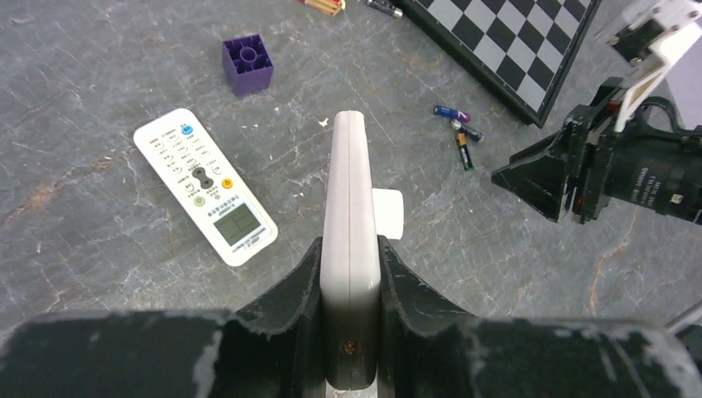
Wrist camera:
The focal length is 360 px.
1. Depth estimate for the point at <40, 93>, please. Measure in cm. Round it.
27 centimetres
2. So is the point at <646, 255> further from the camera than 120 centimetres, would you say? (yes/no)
No
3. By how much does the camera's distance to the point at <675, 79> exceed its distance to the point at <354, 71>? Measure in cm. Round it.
21 centimetres
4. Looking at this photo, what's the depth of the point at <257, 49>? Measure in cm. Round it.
30 centimetres
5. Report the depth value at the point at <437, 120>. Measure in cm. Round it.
40 centimetres
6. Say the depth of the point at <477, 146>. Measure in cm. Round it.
41 centimetres
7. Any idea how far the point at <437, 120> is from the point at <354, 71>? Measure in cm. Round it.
11 centimetres
